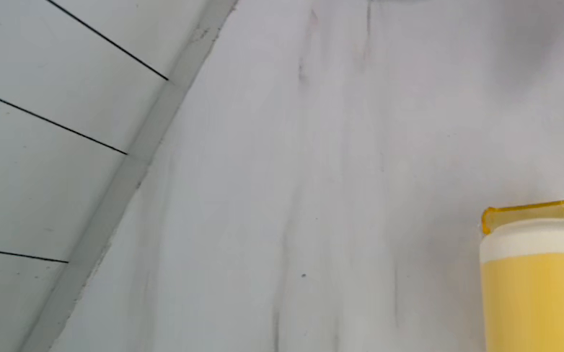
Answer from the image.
[request] Of the point at (133,24) and the point at (467,96), which lies nearer to the camera? Format: JSON
[reply] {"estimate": "point at (467,96)"}
[request] Give the depth of the point at (265,58) relative to the camera. In centimeters, please. Format: JSON
[reply] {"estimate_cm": 32.6}
[request] If I'm looking through this camera, how far away is the point at (477,49) (centimeters)? Format: JSON
[reply] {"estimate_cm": 26.1}
